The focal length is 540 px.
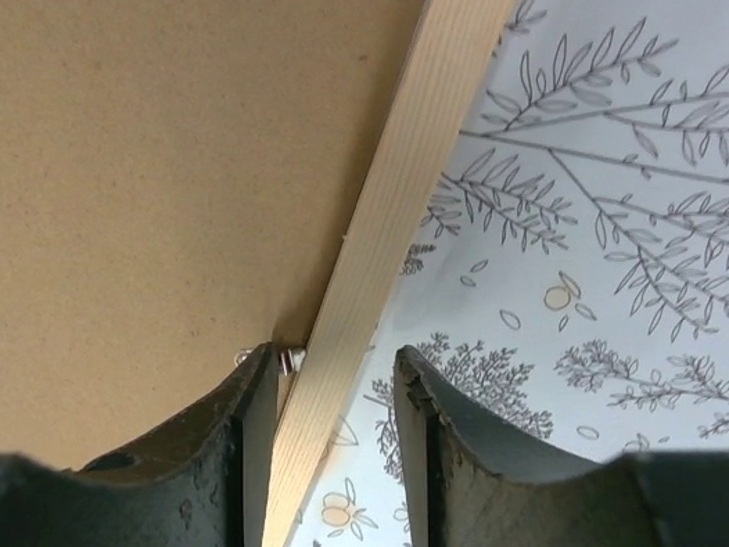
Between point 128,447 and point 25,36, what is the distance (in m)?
0.099

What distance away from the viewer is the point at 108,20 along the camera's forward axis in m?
0.120

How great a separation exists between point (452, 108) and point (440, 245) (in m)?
0.039

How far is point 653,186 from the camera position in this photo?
0.140 metres

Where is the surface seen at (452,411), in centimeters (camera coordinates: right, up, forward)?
(1.5, -2.4, 9.5)

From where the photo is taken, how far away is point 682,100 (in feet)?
0.429

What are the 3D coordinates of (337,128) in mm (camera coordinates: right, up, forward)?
(-6, 34, 129)

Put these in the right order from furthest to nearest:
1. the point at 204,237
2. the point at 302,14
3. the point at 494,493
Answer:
the point at 204,237 → the point at 302,14 → the point at 494,493

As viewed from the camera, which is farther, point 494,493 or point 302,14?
point 302,14

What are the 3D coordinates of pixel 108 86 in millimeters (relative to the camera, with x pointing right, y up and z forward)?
(-60, 44, 126)

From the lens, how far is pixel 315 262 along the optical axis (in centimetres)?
14.4

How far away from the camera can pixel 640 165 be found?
0.138 metres

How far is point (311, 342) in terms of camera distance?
14.9cm

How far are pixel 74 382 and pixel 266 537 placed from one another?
0.089 m

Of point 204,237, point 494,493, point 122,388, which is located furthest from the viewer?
point 122,388

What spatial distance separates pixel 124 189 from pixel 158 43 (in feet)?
0.121

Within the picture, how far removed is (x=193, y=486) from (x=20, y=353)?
0.129m

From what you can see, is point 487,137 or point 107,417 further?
point 107,417

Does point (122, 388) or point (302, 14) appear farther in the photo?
point (122, 388)

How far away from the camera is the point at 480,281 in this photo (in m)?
0.154

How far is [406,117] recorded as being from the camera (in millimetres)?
124

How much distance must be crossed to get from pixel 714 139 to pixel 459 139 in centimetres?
6.1

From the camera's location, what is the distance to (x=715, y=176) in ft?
0.453
